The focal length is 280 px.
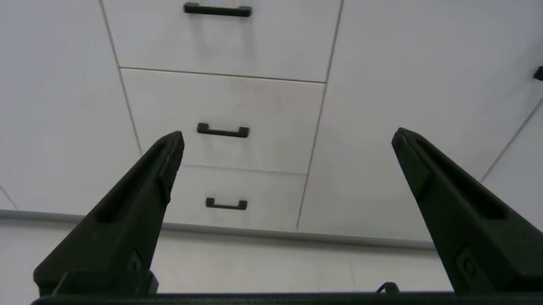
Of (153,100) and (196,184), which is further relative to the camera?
(196,184)

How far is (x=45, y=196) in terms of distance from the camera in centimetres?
73.1

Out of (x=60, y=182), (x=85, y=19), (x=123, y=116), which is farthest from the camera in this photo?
(x=60, y=182)

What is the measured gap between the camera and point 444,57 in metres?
0.473

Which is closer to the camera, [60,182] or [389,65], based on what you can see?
[389,65]

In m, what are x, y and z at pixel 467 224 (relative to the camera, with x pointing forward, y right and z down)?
(0.084, 0.060, 0.020)

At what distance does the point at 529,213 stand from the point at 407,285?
35.1cm

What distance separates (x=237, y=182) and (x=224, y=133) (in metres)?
0.154

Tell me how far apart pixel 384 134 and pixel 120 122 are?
0.547 m

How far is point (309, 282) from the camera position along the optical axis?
768 mm

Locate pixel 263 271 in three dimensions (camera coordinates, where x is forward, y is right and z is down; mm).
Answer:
(784, -19, 324)

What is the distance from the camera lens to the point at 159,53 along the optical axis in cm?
48.7

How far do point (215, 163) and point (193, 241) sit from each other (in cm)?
33.8

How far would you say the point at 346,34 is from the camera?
1.487 feet

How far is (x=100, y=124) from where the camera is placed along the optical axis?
0.583m

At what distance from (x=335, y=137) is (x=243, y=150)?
19.5 centimetres

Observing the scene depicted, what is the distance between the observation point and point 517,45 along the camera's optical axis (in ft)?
1.524

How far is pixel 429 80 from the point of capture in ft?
1.639

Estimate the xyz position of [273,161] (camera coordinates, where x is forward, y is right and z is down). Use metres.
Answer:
(0.618, 0.007, 0.010)

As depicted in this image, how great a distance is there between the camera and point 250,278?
2.517ft

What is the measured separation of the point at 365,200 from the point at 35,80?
0.748 meters

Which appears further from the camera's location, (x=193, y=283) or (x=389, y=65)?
(x=193, y=283)

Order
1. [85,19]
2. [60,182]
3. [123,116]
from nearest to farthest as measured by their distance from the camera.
[85,19], [123,116], [60,182]
